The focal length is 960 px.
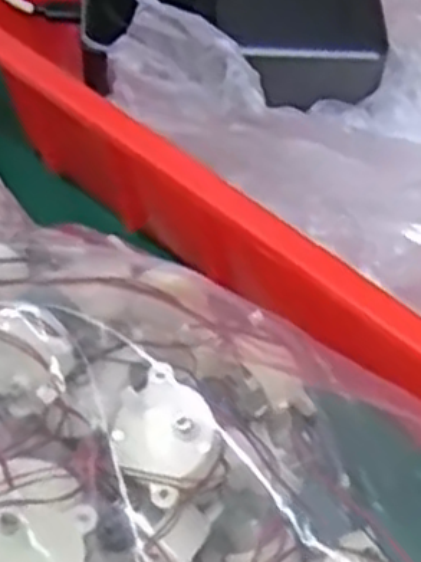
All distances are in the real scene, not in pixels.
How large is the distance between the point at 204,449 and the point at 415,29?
0.778ft

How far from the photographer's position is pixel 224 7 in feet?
1.338

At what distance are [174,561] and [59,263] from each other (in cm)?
10.3

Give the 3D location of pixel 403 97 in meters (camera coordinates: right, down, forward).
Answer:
(0.081, -0.077, 0.402)

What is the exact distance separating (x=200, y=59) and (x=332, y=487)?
16.3cm

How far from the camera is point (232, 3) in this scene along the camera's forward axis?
16.09 inches

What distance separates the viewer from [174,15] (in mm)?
356

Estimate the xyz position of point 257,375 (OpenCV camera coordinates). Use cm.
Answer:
(1.7, 3.4, 34.5)

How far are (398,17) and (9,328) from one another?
24.9cm

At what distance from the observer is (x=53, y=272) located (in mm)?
311

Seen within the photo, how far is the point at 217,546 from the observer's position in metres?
0.314

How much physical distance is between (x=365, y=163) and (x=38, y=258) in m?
0.125

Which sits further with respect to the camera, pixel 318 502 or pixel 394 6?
pixel 394 6

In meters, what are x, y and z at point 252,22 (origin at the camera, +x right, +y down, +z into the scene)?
(0.018, -0.109, 0.407)

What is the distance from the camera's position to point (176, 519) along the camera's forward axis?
0.295 metres

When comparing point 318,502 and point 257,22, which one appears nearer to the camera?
point 318,502

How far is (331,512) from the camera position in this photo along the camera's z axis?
1.150 feet

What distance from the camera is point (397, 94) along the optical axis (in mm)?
409

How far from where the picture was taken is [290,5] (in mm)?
407
